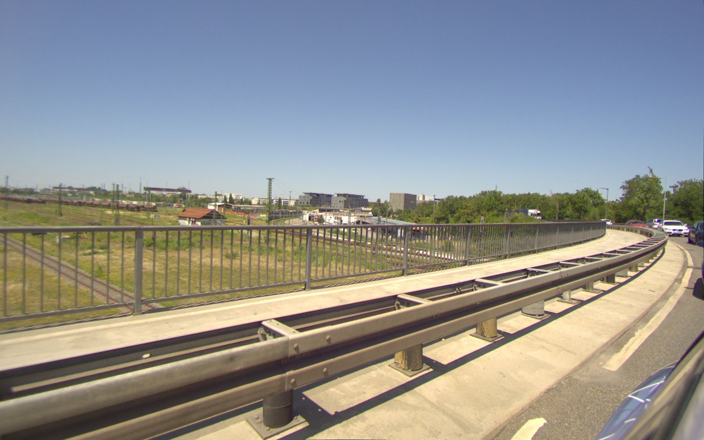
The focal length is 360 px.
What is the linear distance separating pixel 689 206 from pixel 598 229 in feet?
207

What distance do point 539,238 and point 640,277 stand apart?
3.81 metres

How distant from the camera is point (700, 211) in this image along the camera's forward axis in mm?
60125

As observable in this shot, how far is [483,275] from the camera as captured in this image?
294 inches

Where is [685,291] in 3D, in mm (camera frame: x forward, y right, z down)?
(7374, 6857, 1479)

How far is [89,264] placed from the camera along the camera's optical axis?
51193mm

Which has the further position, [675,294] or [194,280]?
[194,280]

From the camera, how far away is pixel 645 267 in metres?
9.73

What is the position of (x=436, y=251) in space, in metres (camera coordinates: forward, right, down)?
(7.99, 1.96, 0.75)

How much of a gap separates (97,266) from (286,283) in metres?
23.6

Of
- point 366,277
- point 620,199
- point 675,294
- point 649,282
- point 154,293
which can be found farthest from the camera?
point 620,199

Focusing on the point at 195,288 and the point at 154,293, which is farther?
the point at 195,288

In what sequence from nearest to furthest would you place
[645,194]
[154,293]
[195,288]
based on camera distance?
[154,293] < [195,288] < [645,194]

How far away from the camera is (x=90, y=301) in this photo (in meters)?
33.3

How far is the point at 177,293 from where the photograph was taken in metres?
37.2

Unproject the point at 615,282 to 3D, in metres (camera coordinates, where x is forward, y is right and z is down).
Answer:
(7.41, 5.45, 1.31)

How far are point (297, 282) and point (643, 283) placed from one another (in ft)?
130

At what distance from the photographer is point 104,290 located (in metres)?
39.0

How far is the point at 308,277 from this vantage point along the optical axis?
47.7 meters

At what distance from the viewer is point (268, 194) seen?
231 ft

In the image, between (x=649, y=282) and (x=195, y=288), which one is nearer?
(x=649, y=282)

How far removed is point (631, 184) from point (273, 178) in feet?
237

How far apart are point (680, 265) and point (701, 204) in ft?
225
